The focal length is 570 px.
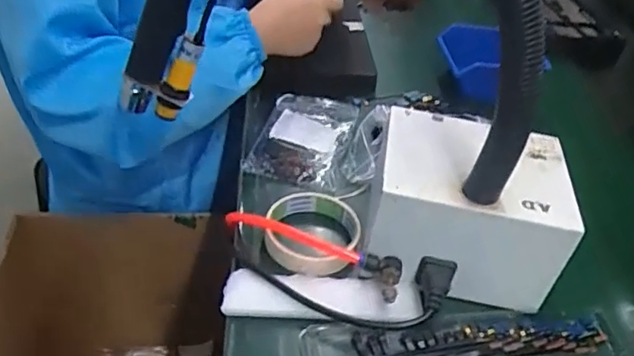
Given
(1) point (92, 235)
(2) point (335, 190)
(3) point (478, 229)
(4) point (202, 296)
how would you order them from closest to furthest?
1. (3) point (478, 229)
2. (2) point (335, 190)
3. (1) point (92, 235)
4. (4) point (202, 296)

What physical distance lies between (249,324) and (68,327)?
0.487 m

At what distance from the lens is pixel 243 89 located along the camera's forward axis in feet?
2.031

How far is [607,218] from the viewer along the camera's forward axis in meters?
1.304

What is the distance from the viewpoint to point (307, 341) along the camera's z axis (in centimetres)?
44.7

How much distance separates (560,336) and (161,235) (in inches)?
21.65

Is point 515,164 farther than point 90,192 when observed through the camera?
No

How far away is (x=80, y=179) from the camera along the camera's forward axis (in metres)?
0.782

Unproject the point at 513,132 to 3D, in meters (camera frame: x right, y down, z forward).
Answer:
(0.140, -0.033, 0.405)

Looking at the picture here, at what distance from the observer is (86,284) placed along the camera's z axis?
2.596ft

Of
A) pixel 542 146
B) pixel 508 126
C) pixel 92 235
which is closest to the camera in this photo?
pixel 508 126

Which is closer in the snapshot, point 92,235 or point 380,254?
point 380,254

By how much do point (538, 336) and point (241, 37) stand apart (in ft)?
1.346

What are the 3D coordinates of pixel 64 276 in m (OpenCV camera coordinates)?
(-0.349, 0.136, 0.785)

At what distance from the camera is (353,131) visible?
26.48 inches

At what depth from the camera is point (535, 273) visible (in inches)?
18.09

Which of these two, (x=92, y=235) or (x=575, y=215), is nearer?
(x=575, y=215)

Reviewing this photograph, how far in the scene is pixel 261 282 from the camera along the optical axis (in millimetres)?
471

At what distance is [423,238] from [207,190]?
1.337 feet

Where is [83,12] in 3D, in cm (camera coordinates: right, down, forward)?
(-23.1, -16.4, 56.2)

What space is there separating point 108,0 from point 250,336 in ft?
1.306

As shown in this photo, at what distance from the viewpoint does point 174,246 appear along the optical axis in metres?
0.823

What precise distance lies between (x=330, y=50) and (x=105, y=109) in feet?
0.917
